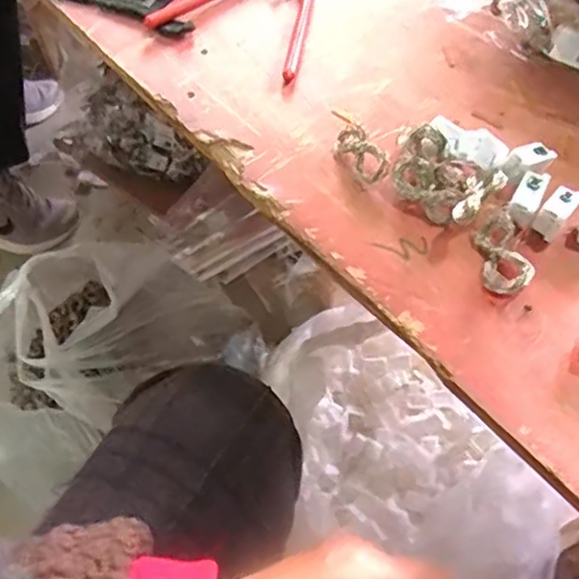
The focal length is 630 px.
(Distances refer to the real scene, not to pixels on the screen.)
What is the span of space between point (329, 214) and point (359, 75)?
0.126 m

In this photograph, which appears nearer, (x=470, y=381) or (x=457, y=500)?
(x=470, y=381)

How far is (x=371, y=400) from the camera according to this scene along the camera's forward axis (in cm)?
78.7

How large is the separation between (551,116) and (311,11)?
0.624 ft

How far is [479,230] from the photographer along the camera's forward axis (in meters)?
0.342

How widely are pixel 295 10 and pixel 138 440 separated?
1.082 feet

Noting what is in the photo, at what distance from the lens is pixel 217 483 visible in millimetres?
355

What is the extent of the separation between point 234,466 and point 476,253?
0.179 m

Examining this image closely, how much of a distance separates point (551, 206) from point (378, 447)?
1.577ft

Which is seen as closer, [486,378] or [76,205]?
[486,378]

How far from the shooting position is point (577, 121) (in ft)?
1.284

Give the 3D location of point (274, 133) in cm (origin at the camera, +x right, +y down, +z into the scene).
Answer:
(-0.9, -10.0, 39.5)

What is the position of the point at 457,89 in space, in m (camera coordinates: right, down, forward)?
(0.111, -0.132, 0.412)

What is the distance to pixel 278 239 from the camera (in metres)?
0.641

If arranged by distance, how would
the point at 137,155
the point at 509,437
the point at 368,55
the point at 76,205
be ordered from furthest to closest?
1. the point at 76,205
2. the point at 137,155
3. the point at 368,55
4. the point at 509,437

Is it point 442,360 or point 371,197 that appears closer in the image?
point 442,360

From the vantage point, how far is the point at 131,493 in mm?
354

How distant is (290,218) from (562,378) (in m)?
0.162

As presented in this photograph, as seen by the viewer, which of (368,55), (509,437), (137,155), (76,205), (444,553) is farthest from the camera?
(76,205)

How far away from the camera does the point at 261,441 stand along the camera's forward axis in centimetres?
37.5

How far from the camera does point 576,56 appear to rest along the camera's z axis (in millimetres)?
376

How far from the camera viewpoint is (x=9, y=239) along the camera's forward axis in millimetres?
979

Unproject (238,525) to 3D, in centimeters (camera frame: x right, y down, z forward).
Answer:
(-2.9, 13.3, 36.1)
